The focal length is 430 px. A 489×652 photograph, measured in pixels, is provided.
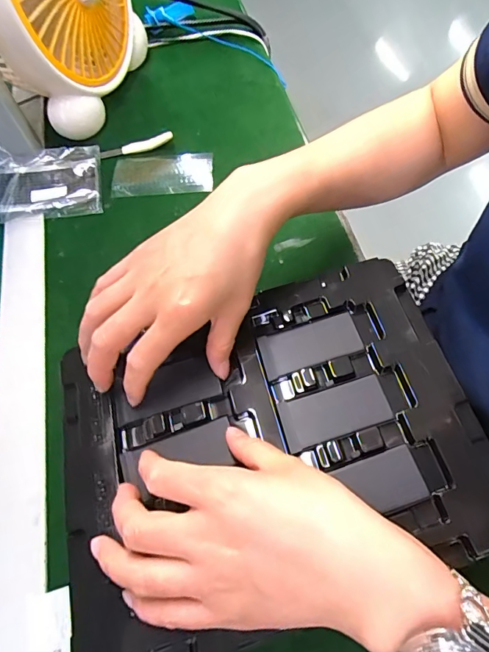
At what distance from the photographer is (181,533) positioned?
23.5cm

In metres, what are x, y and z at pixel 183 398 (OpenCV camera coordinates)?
(-0.044, 0.053, 0.329)

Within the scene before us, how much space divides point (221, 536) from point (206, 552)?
12 mm

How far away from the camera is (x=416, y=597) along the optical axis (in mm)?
200

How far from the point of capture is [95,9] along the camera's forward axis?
45.5cm

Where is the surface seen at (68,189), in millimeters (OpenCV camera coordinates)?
(-184, -147, 469)

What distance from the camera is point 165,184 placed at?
47.1cm

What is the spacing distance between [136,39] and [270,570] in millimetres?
634

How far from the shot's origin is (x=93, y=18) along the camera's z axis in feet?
1.524

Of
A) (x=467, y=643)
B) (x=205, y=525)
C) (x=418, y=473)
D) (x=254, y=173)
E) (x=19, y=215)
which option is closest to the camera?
(x=467, y=643)

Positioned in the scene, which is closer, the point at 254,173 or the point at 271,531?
the point at 271,531

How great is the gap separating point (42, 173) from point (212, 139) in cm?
19.6

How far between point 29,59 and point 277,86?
0.939 ft

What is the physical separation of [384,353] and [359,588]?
0.527 ft

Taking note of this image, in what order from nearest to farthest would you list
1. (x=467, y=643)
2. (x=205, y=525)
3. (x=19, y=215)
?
1. (x=467, y=643)
2. (x=205, y=525)
3. (x=19, y=215)

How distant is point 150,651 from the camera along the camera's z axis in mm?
253

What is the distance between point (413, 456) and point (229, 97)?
0.493 meters

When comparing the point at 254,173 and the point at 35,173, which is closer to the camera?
the point at 254,173

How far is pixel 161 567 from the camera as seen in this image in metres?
0.236

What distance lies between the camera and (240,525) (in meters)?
0.225

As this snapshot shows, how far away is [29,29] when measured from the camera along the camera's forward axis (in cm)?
40.4

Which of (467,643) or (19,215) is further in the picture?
(19,215)

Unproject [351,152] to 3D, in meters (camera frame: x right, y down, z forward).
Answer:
(0.084, -0.135, 0.317)
